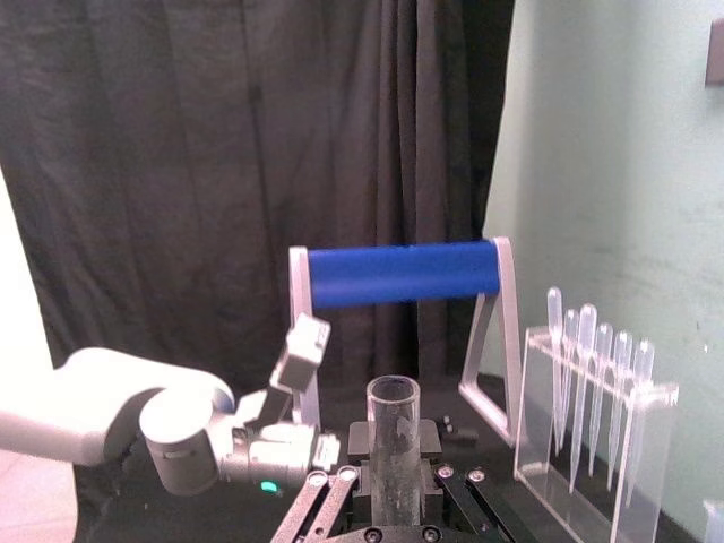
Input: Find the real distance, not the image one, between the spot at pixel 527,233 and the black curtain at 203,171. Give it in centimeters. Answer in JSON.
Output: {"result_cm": 88.0}
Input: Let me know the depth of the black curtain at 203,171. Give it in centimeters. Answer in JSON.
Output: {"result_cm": 115.9}
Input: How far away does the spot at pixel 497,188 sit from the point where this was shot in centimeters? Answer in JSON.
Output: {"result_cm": 136.1}
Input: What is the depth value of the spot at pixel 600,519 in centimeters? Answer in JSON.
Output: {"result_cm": 46.5}
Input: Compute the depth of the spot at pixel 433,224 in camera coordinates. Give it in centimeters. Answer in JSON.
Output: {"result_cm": 92.0}
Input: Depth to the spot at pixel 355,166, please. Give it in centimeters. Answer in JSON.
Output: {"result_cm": 113.3}
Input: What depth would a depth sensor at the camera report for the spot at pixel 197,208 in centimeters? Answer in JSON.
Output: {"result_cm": 118.1}
